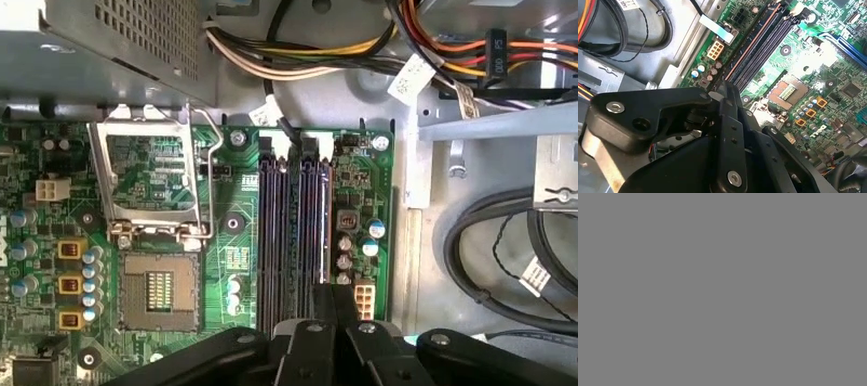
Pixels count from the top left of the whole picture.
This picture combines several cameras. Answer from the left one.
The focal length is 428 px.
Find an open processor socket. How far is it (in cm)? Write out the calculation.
Location: (154, 290)
Edges: (123, 292), (198, 292)
Size in pixels = 198 - 123 = 75 px
Real size ≈ 3.9 cm
Distance = focal length × real size / size in pixels = 428 × 3.9 / 75 = 22.3 cm
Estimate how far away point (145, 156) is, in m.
0.217
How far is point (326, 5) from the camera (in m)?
0.222
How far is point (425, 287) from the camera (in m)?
0.239
